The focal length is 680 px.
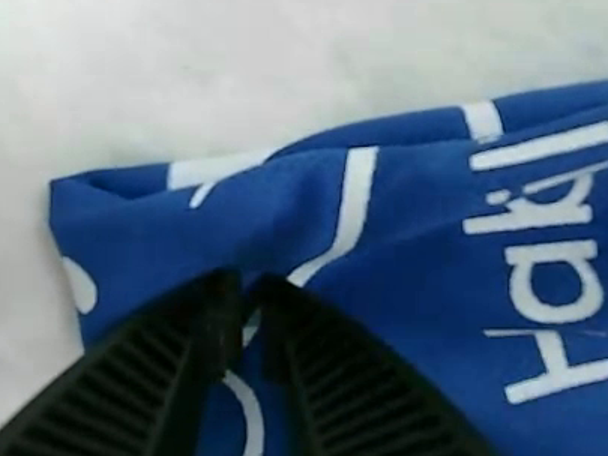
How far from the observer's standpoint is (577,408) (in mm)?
132

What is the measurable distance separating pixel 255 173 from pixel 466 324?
0.162 feet

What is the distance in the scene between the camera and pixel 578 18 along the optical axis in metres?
0.119

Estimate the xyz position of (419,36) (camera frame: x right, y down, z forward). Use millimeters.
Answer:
(20, -33, 118)

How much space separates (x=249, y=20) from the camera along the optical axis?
11.6 centimetres

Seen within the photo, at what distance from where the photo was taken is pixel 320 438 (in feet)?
0.297

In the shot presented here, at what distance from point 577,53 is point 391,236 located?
4.6 centimetres

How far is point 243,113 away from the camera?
0.397ft

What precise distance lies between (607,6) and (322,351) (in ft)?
0.253

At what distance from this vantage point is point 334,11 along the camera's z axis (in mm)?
116

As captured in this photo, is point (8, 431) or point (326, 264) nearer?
point (8, 431)

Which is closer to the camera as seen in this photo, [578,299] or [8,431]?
[8,431]

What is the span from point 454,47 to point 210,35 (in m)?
0.043

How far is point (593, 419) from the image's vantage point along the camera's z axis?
0.433 feet

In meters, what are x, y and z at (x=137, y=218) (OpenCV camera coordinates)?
(-0.030, -0.002, 0.119)

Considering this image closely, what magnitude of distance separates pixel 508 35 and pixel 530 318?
0.052 metres

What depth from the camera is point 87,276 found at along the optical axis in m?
0.123

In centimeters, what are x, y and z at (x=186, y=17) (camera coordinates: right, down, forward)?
(-2.0, -3.6, 11.5)

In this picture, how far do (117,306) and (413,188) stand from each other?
0.058 m

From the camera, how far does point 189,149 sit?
12.3 centimetres

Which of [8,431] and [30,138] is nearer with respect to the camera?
[8,431]
